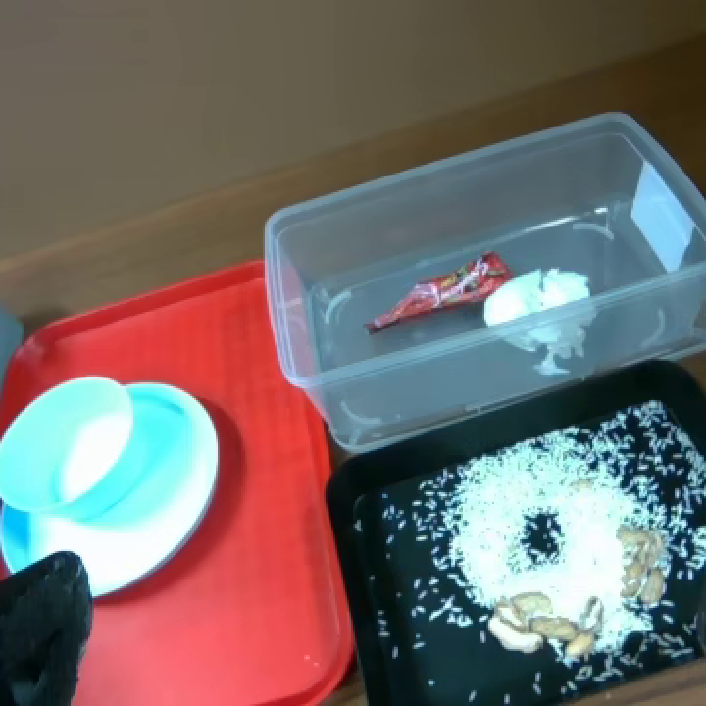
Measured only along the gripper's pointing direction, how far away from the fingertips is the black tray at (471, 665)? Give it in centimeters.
about 20.6 cm
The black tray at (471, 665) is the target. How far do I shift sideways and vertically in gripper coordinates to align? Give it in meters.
right by 0.047 m, then down by 0.269 m
